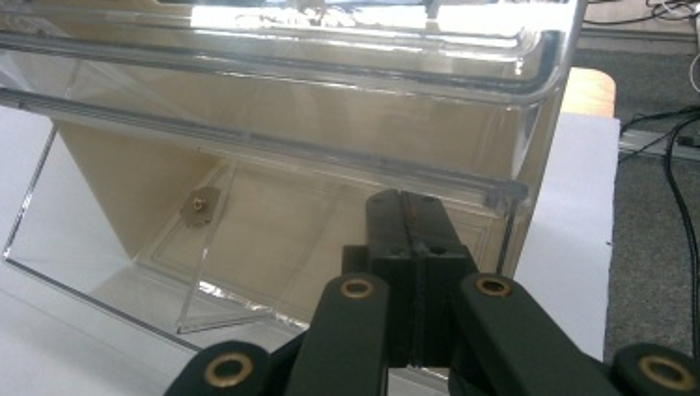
**Find a small brass fitting and give the pixel. Answer in JSON.**
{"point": [196, 204]}

